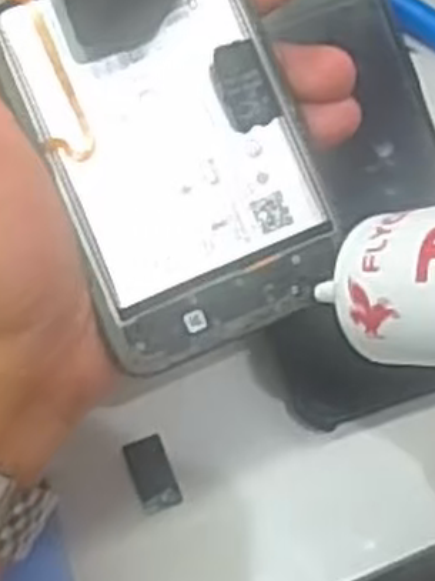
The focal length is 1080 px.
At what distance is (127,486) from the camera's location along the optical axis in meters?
0.357

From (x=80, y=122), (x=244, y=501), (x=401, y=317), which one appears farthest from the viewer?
(x=244, y=501)

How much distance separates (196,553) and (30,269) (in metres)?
0.130

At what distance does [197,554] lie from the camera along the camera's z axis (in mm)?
353

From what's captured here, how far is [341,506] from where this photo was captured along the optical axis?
359 millimetres

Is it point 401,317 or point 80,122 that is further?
point 80,122

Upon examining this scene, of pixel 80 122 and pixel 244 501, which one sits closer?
pixel 80 122

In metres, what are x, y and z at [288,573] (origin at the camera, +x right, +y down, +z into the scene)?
(0.023, 0.090, 0.352)

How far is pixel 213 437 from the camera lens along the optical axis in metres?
0.364

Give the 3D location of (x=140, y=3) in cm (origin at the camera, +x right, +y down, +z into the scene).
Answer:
(-2.1, -7.8, 29.2)

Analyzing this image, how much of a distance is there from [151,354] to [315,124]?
8.2 cm

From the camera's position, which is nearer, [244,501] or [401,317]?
[401,317]

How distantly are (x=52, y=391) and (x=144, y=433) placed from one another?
0.265 ft

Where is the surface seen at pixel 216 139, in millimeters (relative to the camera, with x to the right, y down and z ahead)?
(-1, -43, 303)

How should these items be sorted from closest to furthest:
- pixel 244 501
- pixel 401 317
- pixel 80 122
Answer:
1. pixel 401 317
2. pixel 80 122
3. pixel 244 501

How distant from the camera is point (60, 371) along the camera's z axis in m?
0.285

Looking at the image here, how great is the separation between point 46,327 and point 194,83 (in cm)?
8.3

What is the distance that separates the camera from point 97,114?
294 mm

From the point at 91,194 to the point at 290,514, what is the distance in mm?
132

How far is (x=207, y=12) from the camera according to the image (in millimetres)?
306

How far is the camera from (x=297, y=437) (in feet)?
1.199

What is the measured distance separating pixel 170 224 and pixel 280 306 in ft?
0.126

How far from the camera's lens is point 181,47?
11.94 inches
